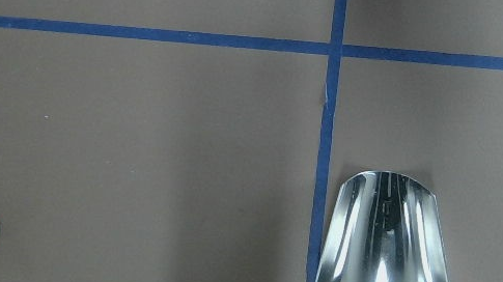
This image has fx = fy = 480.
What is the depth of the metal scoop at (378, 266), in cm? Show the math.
True span ≈ 9.2 cm
Opposite edges: (319, 266), (445, 266)
Span in pixels = 445 - 319 = 126 px
Distance = focal length · true span / span in pixels = 480 · 9.2 / 126 = 35.0 cm
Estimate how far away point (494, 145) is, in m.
0.373
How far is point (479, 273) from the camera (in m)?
0.368
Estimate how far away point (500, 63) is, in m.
0.376
